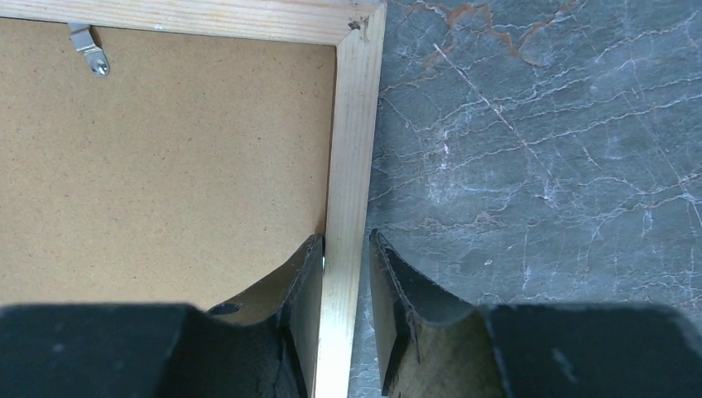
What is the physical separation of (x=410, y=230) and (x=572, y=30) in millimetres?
99

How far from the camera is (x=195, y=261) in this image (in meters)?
0.16

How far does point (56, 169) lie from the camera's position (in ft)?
0.49

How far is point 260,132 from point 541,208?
12.3 centimetres

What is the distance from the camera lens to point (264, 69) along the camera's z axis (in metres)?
0.13

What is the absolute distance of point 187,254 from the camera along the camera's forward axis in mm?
159

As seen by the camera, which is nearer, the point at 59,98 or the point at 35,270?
the point at 59,98

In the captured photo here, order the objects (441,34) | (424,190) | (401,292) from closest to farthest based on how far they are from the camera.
(401,292)
(441,34)
(424,190)

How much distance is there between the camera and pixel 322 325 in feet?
0.54

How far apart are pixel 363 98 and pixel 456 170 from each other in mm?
50

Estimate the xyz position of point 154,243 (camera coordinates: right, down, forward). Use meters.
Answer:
(-0.086, 0.019, 0.158)

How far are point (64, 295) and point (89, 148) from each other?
77mm

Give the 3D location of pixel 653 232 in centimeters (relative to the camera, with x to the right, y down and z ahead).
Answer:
(13.4, 1.4, 15.6)

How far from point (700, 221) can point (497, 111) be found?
103 millimetres

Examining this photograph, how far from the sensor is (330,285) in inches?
6.29

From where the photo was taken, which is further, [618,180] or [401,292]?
[618,180]

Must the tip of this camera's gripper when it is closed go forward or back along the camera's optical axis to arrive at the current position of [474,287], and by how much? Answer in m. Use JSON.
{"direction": "forward", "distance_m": 0.019}

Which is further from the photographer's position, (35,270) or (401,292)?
(35,270)

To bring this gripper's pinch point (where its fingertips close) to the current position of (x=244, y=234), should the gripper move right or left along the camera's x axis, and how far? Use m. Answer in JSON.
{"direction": "left", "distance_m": 0.044}

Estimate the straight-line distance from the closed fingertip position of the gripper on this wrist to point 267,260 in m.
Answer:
0.04

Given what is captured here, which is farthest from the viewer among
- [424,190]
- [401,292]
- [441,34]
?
[424,190]

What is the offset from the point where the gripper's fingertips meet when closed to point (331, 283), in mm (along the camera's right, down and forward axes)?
(-6, 20, 10)

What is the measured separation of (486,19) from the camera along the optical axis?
131mm

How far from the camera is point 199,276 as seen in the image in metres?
0.16

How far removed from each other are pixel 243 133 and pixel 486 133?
0.10 meters

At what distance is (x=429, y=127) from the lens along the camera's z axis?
0.14 metres

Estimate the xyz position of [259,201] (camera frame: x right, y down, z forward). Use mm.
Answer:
(-38, 1, 151)
